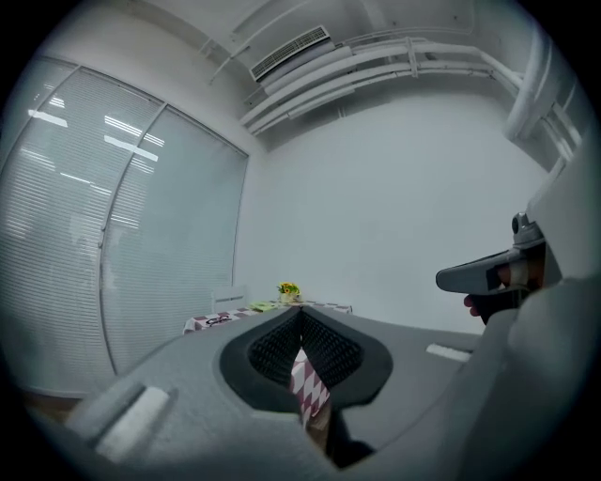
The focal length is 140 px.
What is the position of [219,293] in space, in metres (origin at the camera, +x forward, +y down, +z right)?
(1.076, 0.467, -0.697)

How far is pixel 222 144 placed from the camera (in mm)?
1234

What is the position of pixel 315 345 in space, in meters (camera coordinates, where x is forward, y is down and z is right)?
(0.086, 0.075, 0.010)

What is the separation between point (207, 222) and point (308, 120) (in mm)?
1744

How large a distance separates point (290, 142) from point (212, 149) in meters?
0.948

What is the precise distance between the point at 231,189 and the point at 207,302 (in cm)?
111.3

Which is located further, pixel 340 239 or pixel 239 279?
pixel 239 279

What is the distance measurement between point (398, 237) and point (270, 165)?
1638 millimetres

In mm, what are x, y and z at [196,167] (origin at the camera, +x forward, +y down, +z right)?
(1020, -641, -927)

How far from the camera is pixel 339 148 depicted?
123.1cm

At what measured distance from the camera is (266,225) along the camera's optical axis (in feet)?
4.913

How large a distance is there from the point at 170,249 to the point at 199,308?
1.740 feet

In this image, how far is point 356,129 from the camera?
1.174 m

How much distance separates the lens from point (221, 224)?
4.029ft

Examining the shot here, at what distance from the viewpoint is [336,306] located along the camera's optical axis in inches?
36.18

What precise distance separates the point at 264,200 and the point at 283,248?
658 mm

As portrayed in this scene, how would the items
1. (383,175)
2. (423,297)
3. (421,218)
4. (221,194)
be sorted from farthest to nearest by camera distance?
(221,194)
(383,175)
(421,218)
(423,297)

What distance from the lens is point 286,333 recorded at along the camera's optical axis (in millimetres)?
85

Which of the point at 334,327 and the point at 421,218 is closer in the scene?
the point at 334,327

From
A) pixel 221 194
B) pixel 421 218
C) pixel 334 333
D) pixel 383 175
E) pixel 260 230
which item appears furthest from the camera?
pixel 260 230

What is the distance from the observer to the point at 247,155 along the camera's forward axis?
59.70 inches

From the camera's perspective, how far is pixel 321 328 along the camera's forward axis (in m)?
0.081

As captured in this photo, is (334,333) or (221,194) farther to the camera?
(221,194)
